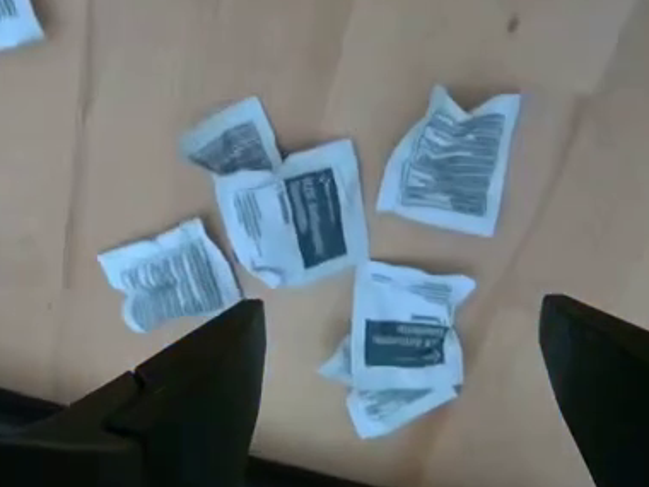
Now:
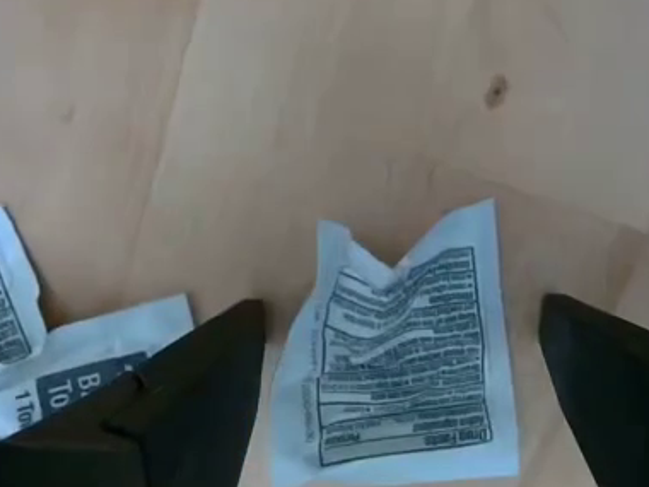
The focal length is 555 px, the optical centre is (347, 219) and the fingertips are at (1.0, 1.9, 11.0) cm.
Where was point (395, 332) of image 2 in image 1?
[454, 148]
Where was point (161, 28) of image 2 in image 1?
out of view
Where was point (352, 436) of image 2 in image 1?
[419, 195]
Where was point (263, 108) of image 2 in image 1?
[393, 38]
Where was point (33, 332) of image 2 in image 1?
[273, 157]
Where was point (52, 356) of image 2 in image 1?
[288, 169]
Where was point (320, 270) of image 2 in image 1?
[429, 108]
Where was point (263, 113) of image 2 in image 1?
[393, 40]
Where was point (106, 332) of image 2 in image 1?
[312, 158]
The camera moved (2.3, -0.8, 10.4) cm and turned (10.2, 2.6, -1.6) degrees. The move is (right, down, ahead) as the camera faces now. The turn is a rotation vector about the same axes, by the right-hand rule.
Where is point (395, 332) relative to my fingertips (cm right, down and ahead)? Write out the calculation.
Match in image 1: (454, 148)
Lens distortion: small
With the camera's turn undone = (454, 148) rotated by (-10.2, -2.6, 1.6) degrees = (428, 250)
Shift in y = 250 - 332 = -82 px
Pixels from centre = 250 - 219 = 31 px
Depth = (focal length * move down - pixels from centre * move ahead) / shift = (555 * (-0.8) - 31 * 10.4) / (-82) = (-444 - 322.4) / (-82) = -766.4 / (-82) = 9.3 cm
Right of the camera = (x - centre x) * depth / focal length = (395 - 347) * 9.3 / 555 = 0.8 cm
Down from the camera = (y - centre y) * depth / focal length = (332 - 219) * 9.3 / 555 = 1.9 cm
From the fingertips = (right, down, depth) - fingertips = (0.8, 1.9, 9.3) - (1.0, 1.9, 11.0) = (-0.2, 0.0, -1.7) cm
Would the fingertips close on that exact spot? yes
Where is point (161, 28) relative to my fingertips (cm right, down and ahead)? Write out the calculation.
Match in image 1: out of view, so can't triangulate
Estimated depth ~ 9.7 cm
Right of the camera = (x - centre x) * depth / focal length = (161 - 347) * 9.7 / 555 = -3.3 cm
Down from the camera = (y - centre y) * depth / focal length = (28 - 219) * 9.7 / 555 = -3.3 cm
From the fingertips = (right, down, depth) - fingertips = (-3.3, -3.3, 9.7) - (1.0, 1.9, 11.0) = (-4.3, -5.2, -1.3) cm
Would the fingertips close on that exact spot? no
